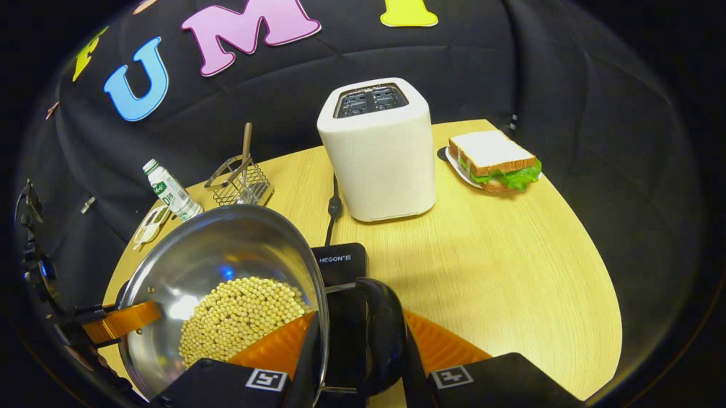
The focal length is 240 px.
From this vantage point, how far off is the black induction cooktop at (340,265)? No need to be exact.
That's 21 cm.
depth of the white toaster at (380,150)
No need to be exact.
Estimated at 22 cm.
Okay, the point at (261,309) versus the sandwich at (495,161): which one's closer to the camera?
The point at (261,309) is closer.
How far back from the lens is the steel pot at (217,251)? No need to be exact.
21 cm from the camera.
